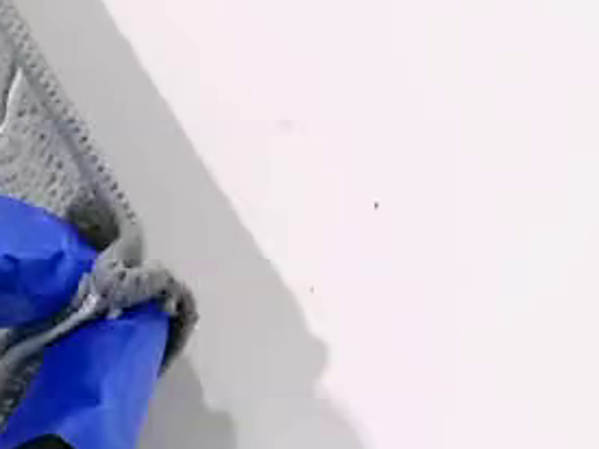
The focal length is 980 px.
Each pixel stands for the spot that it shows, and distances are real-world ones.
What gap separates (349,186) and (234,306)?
0.095ft

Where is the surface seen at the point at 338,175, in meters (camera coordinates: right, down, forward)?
(0.006, -0.008, 0.164)

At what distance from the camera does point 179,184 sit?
17.2cm

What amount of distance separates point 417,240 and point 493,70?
0.029 metres

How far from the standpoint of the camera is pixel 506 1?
15.5cm

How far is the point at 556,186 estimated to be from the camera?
6.06 inches

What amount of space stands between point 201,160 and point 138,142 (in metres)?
0.013

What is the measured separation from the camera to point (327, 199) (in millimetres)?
164

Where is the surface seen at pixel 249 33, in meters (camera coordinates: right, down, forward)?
(-0.009, -0.033, 0.168)

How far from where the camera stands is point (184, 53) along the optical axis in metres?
0.171

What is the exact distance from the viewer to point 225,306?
0.559 feet

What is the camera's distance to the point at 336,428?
16.5cm

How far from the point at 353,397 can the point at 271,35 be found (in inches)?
2.44

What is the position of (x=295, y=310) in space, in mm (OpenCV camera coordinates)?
(-1, 14, 167)

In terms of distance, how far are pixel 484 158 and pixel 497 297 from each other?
0.072 ft

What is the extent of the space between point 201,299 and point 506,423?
5.4cm

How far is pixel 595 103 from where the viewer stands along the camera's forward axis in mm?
152

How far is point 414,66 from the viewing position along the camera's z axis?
0.160 metres
